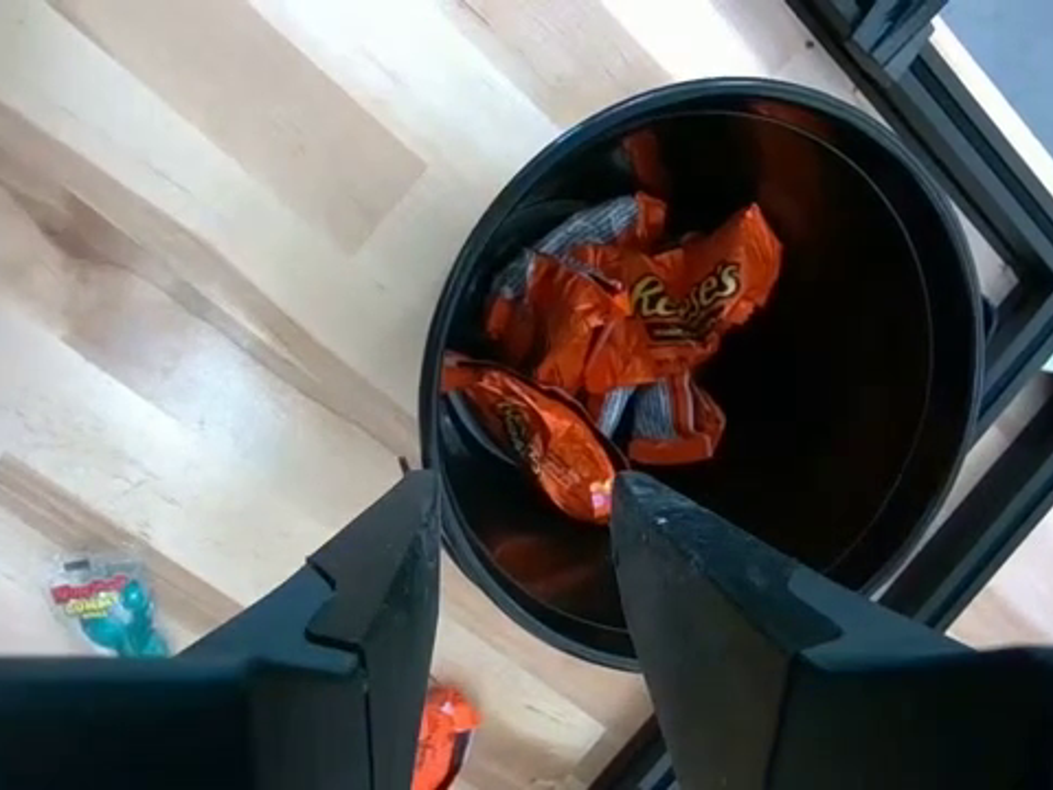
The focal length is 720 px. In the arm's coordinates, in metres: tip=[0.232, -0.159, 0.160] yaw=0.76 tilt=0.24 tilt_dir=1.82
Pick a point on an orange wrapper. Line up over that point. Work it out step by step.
Orange wrapper: pixel (531, 418)
Going straight down, the gripper lands at: (461, 388)
Offset right in the picture: about 0.023 m
Offset up in the picture: about -0.009 m
Picture right, in the arm's axes = (cos(yaw), sin(yaw)) = (cos(0.76), sin(0.76)) = (0.725, 0.689)
Picture up, in the arm's axes = (-sin(yaw), cos(yaw)) = (-0.689, 0.725)
Move = offset right * picture right + offset up * picture up = 0.023 * (0.725, 0.689) + (-0.009) * (-0.689, 0.725) = (0.023, 0.009) m
New position = tip + move = (0.232, -0.159) + (0.023, 0.009) = (0.255, -0.150) m
Length of the move = sqrt(0.023^2 + 0.009^2) = 0.025 m
Lined up before the move (within 0.02 m)? 0.025 >= 0.02, so no
